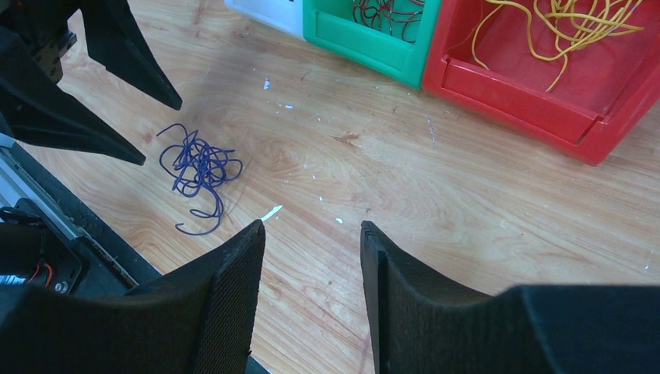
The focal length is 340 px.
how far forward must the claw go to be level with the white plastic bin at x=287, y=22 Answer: Still 22.8 centimetres.
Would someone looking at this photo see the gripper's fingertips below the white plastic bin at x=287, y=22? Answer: Yes.
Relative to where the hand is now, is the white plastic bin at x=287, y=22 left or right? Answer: I'd say left.
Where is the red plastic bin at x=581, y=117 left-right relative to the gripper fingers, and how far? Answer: Around 14.8 centimetres to the right.
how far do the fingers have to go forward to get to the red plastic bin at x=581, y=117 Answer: 6.8 centimetres ahead.
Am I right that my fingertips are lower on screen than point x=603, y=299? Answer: No.
